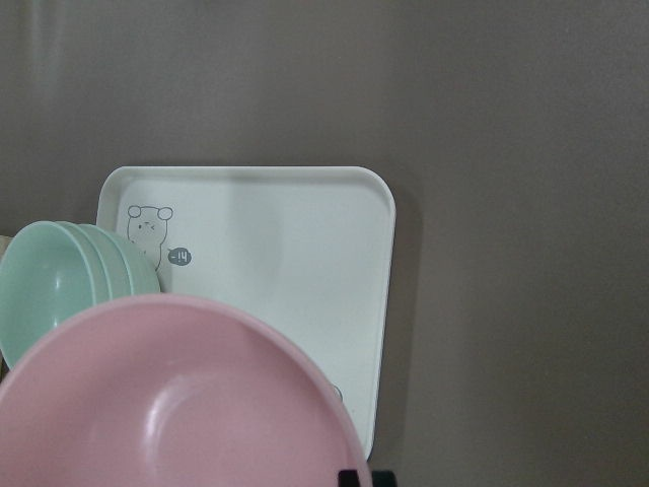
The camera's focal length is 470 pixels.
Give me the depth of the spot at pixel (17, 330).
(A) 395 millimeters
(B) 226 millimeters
A
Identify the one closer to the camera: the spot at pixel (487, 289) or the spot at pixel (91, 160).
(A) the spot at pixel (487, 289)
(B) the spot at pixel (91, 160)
A
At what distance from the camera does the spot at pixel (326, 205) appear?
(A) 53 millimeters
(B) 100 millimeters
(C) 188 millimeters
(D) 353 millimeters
D
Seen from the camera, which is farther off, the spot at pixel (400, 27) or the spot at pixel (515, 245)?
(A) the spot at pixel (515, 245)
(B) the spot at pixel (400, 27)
B
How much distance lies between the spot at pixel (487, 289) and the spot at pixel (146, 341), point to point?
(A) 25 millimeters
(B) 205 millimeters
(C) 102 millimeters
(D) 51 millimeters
B
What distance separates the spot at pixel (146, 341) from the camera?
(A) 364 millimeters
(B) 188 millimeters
B
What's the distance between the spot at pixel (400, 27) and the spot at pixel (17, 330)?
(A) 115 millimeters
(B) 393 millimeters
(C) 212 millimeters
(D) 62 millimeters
B
